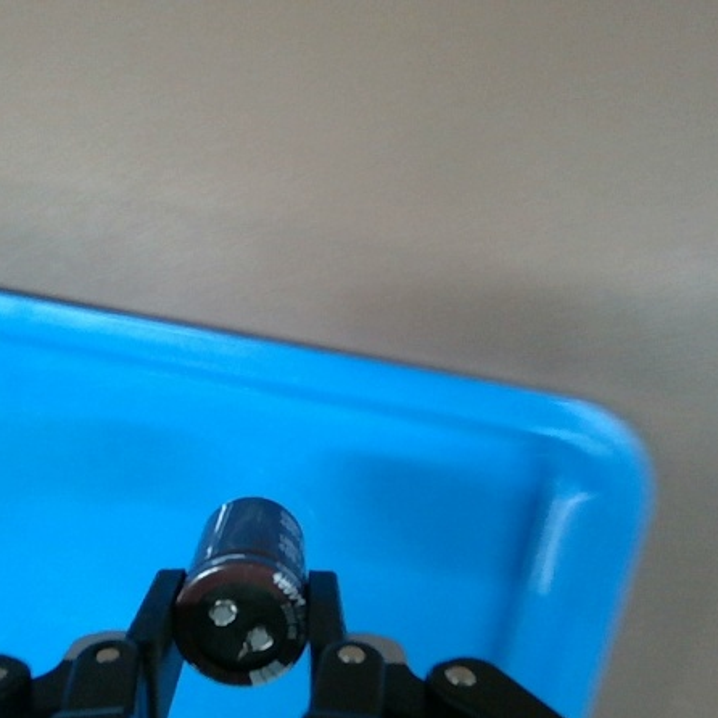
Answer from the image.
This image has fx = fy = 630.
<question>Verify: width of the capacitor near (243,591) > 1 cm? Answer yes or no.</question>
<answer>yes</answer>
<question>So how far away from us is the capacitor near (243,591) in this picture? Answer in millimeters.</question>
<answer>136 mm</answer>
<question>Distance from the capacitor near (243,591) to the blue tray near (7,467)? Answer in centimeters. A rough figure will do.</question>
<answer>19 cm</answer>
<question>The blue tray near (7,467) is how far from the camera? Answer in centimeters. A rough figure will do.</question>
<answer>28 cm</answer>
